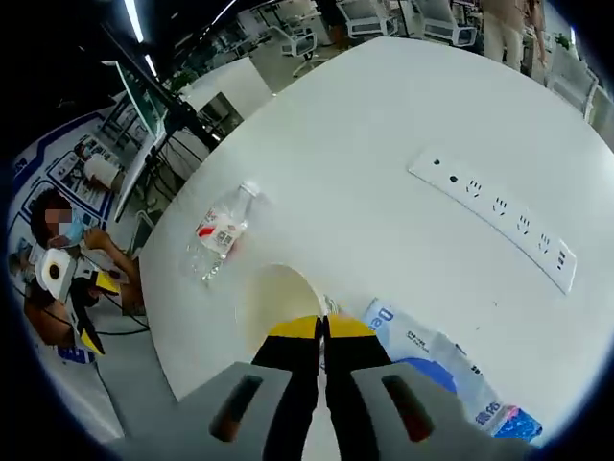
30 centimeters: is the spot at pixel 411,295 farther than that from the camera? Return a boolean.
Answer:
False
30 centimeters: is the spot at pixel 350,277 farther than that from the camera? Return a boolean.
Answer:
False
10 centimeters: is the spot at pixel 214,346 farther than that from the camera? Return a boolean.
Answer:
True
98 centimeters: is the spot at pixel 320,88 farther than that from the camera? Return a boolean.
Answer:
False
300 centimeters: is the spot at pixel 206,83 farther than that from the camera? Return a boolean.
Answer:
False
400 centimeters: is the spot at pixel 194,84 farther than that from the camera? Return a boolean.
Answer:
False
